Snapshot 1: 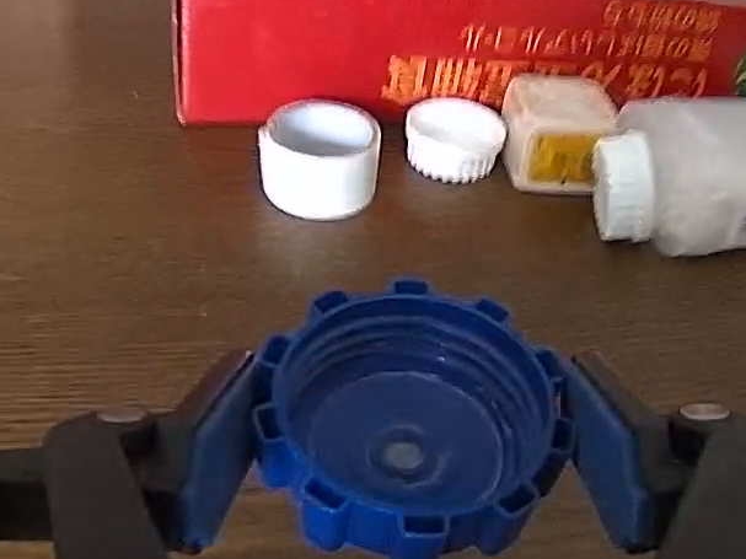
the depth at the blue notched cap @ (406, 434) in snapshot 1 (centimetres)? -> around 14.1 cm
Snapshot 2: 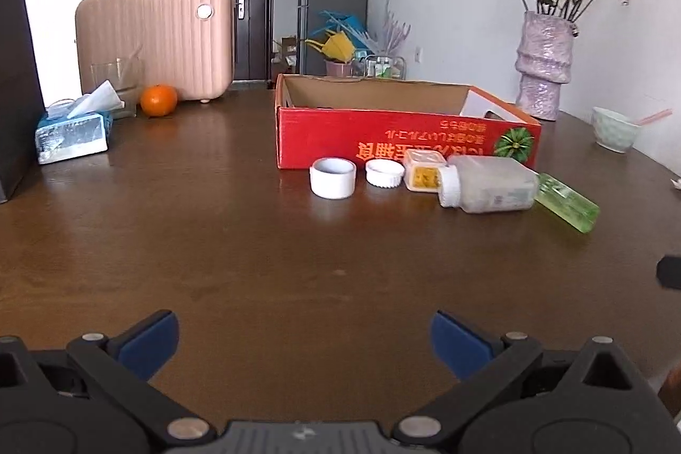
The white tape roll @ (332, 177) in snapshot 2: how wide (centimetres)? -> around 4.3 cm
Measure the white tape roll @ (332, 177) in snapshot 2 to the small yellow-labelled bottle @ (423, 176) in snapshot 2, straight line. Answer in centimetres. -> around 9.6 cm
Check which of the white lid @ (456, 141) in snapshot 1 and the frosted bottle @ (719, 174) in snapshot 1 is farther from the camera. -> the white lid
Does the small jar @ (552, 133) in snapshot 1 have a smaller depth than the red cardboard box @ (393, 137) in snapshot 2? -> yes
